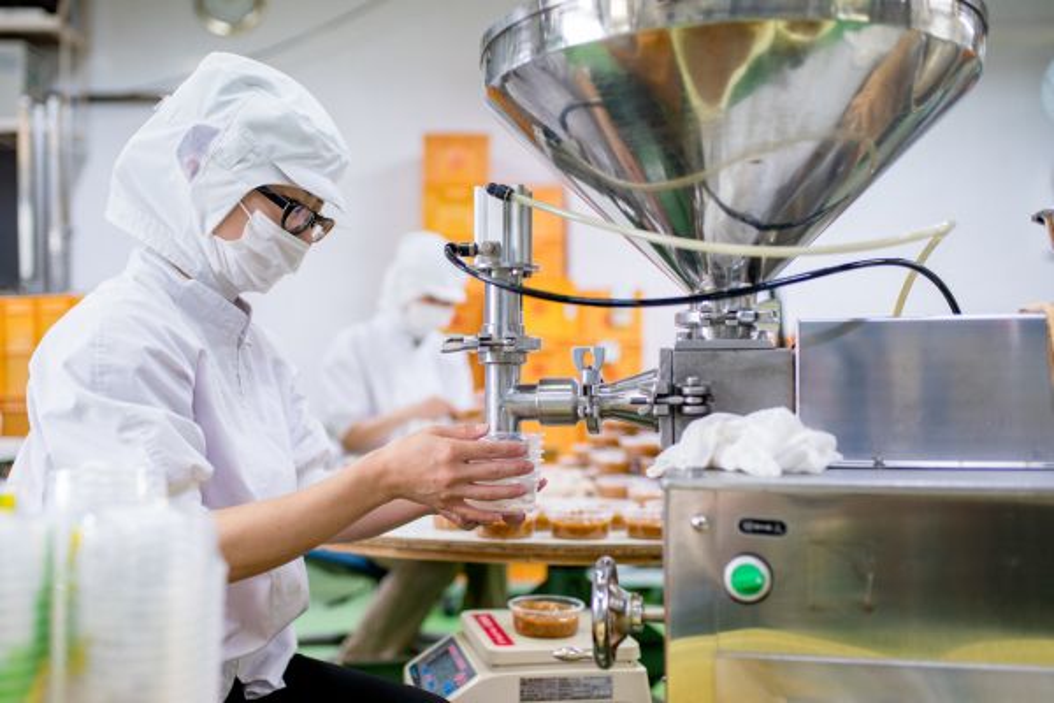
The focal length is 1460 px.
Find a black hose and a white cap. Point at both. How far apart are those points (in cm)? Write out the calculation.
Black hose: at (700, 296), depth: about 155.0 cm
White cap: at (222, 155), depth: about 169.3 cm
Difference in the image plane: about 56.5 cm
Depth difference = 169.3 - 155.0 = 14.3 cm
Total distance = sqrt(difference in the image plane^2 + depth difference^2) = sqrt(56.5^2 + 14.3^2) = 58.3 cm
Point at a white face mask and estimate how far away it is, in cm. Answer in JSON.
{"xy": [255, 255], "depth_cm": 175.4}
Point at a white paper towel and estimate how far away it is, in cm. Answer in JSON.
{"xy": [750, 445], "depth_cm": 139.7}
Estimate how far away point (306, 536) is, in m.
1.585
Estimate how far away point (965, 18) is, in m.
1.438
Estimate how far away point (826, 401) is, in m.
1.506
